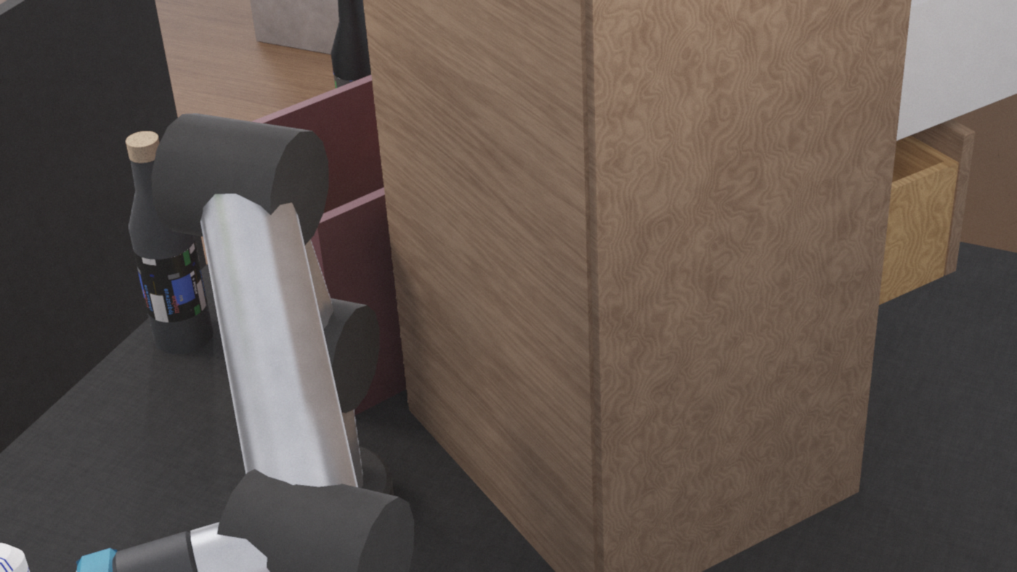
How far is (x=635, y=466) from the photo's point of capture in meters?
1.165

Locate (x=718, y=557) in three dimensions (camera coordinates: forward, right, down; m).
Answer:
(1.279, 0.173, 0.224)

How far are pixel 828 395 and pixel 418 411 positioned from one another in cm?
39.5

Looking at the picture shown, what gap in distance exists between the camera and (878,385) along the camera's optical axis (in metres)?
1.462

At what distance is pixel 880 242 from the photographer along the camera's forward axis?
1.193 meters

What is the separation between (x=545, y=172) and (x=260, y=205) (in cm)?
19.7

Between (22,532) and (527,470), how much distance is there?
0.455 m

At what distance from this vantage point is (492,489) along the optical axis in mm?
1346

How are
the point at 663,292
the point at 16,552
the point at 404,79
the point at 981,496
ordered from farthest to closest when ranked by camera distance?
1. the point at 981,496
2. the point at 404,79
3. the point at 663,292
4. the point at 16,552

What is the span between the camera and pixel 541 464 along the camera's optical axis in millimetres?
1233

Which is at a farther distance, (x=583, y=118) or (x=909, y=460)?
(x=909, y=460)

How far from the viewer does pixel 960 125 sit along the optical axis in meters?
1.240

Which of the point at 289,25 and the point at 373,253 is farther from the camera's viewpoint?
the point at 289,25

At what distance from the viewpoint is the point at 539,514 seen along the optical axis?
1.273m

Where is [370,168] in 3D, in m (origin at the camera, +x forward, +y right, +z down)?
(1.597, -0.143, -0.122)

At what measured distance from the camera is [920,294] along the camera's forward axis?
5.180 ft

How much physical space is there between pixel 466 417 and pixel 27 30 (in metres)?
0.797
